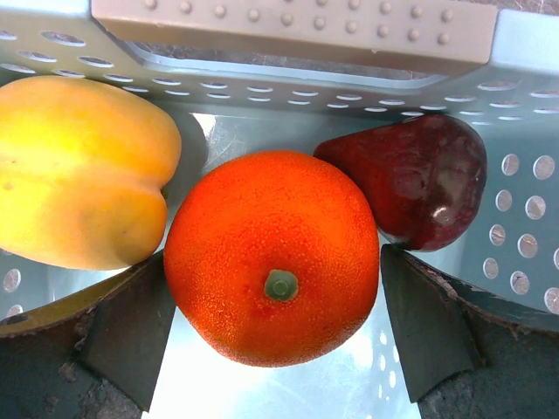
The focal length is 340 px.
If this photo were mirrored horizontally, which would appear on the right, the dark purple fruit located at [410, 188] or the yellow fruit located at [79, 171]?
the yellow fruit
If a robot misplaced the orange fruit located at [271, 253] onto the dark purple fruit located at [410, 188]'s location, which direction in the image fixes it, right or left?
left
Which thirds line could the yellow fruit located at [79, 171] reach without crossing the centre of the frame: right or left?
left
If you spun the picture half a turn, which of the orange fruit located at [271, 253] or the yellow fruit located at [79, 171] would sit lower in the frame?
the yellow fruit
